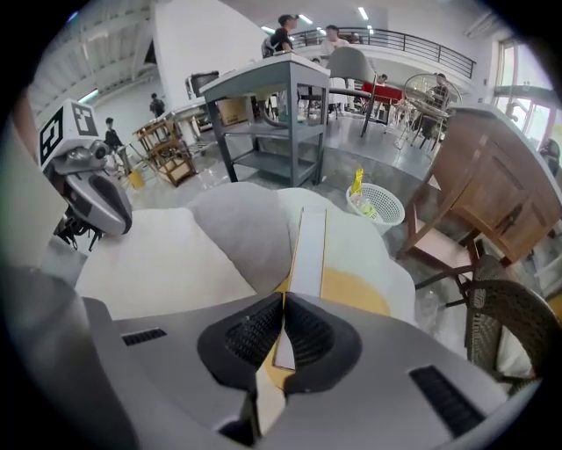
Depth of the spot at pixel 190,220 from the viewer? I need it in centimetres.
~24.2 cm
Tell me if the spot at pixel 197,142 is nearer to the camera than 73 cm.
No
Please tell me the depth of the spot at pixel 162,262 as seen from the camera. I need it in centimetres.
~17.2 cm
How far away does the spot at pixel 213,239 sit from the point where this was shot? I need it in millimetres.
~269 mm
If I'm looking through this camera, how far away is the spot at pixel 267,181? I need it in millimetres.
~1129 mm
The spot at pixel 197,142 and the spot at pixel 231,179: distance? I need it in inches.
~49.7 in
